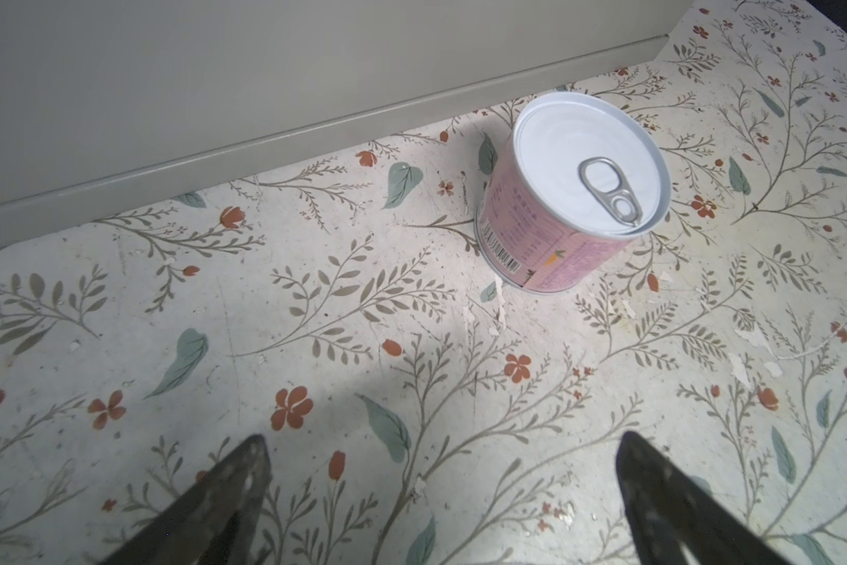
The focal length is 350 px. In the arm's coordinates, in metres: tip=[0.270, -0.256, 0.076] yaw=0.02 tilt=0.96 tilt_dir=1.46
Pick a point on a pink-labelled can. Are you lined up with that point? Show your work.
Pink-labelled can: pixel (577, 194)
Where the gripper would land if lowered vertically: (411, 455)
Gap right in the image ≈ 0.061 m
Gap up in the image ≈ 0.089 m
Image right, in the arm's axes = (cos(yaw), sin(yaw)) = (cos(0.02), sin(0.02)) = (1.000, 0.020)
Image up, in the arm's axes = (-sin(yaw), cos(yaw)) = (-0.020, 1.000)
Move = gap right * image right + gap up * image up = 0.061 * (1.000, 0.020) + 0.089 * (-0.020, 1.000) = (0.059, 0.090) m
Target = tip + move = (0.270, -0.256) + (0.059, 0.090) = (0.329, -0.166) m
Distance to move = sqrt(0.059^2 + 0.090^2) = 0.108 m
Lined up (within 0.02 m)? 0.108 >= 0.02, so no
